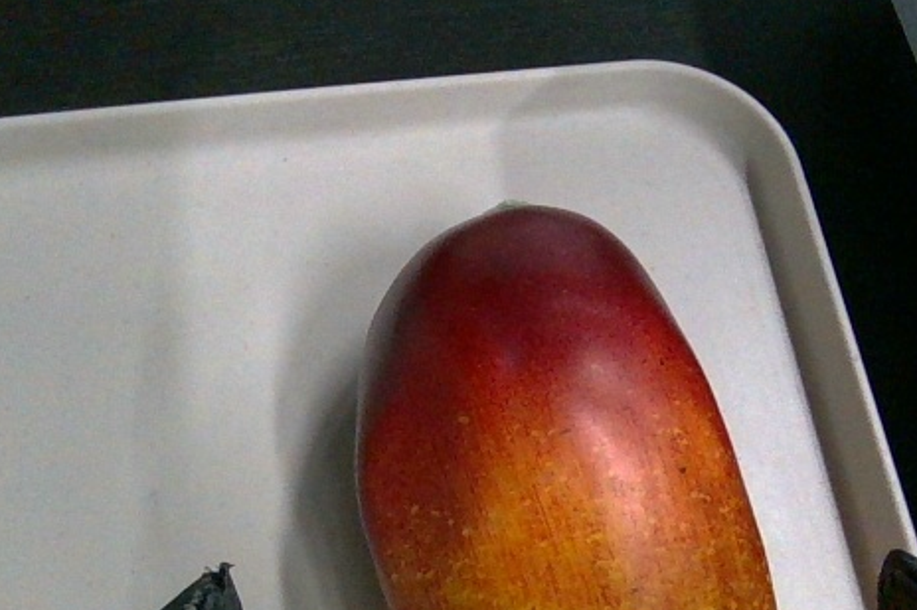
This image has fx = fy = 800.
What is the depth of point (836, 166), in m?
0.197
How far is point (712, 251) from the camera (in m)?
0.184
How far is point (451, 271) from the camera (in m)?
0.129
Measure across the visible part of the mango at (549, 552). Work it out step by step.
True span ≈ 5.5 cm
Opposite edges: (388, 600), (746, 494)
Apparent span = √((746 − 388)² + (600 − 494)²) = 373 px
